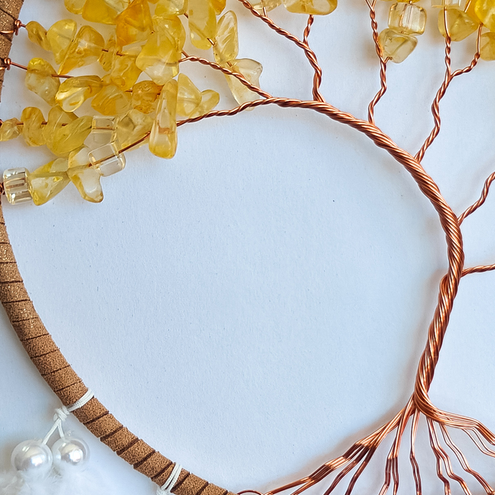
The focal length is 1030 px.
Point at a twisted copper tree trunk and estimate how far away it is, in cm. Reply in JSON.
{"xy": [445, 226], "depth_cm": 19.5}
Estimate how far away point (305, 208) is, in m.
0.201
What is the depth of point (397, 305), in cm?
20.2
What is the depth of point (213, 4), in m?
0.183
